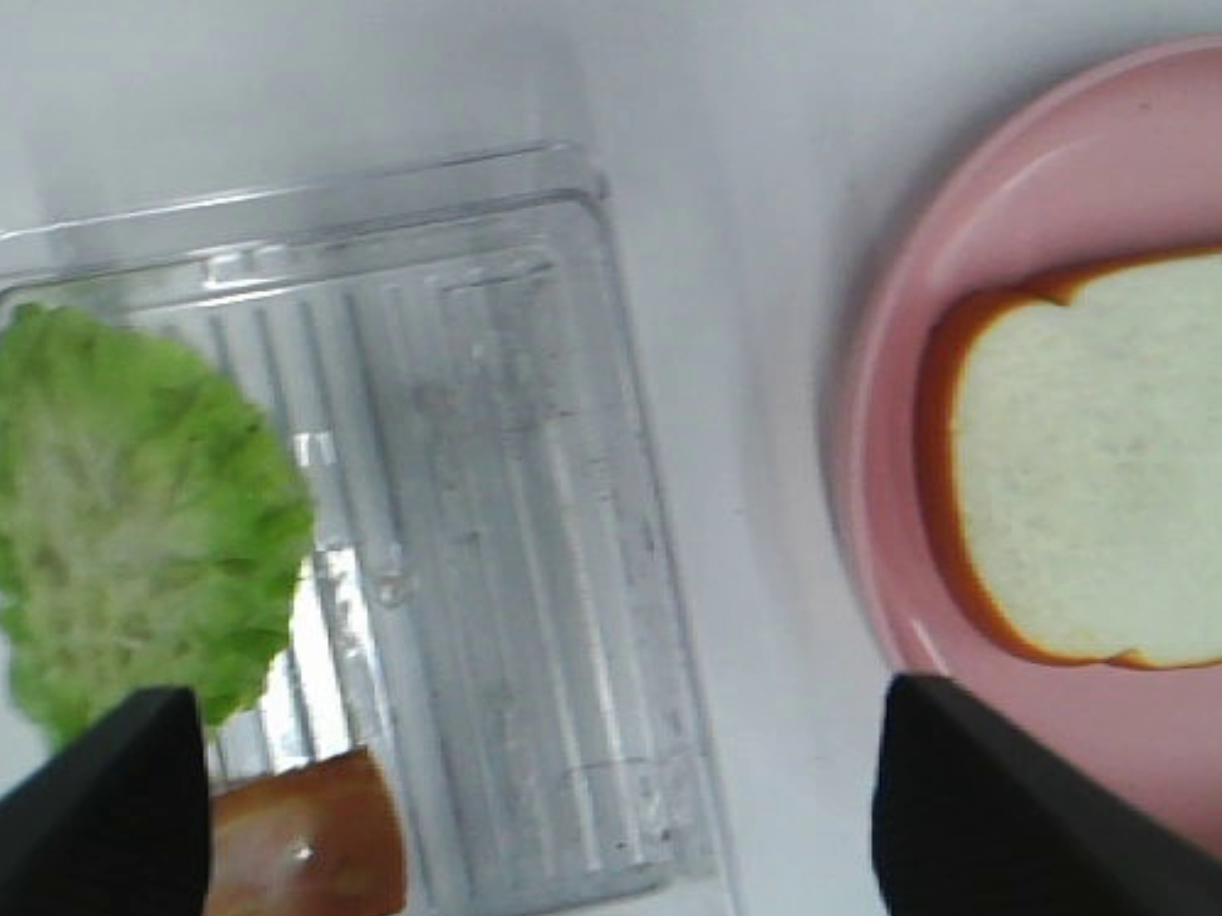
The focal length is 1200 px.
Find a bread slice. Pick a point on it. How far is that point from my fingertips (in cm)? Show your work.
Where the fingertips would meet: at (535, 765), depth ≈ 12.1 cm
Bread slice: at (1120, 417), depth ≈ 29.6 cm
Ahead = object depth - fingertip depth = 29.6 - 12.1 = 17.5 cm
Right of the fingertips ≈ 14.2 cm
Down from the fingertips ≈ -3.9 cm
Distance = √(ahead² + right² + down²) = √(17.5² + 14.2² + (-3.9)²) = 22.9 cm
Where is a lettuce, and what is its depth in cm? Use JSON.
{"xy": [135, 503], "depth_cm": 28.1}
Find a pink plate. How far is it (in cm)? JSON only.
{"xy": [1186, 140], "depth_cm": 30.9}
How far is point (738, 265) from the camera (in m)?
0.310
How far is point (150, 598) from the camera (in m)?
0.281
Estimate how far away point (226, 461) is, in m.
0.295
